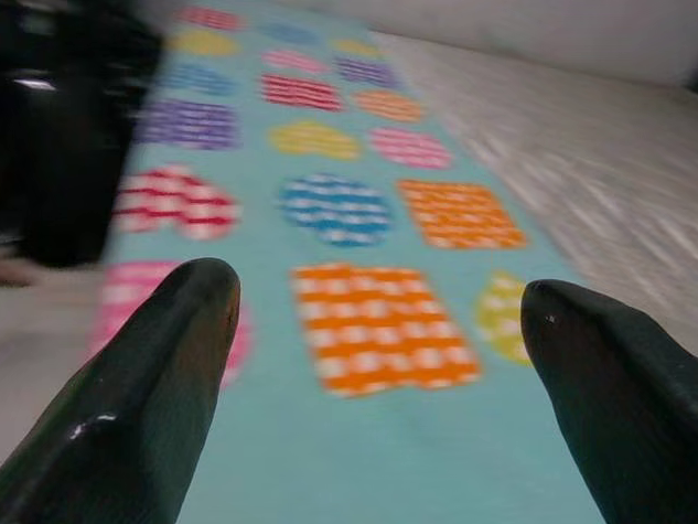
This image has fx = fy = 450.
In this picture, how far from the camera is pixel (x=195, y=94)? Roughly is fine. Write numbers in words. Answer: six hundred seventy millimetres
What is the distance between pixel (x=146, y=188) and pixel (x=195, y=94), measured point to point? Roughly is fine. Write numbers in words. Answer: two hundred seventy-nine millimetres
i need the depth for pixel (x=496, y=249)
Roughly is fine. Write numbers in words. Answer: five hundred seventeen millimetres
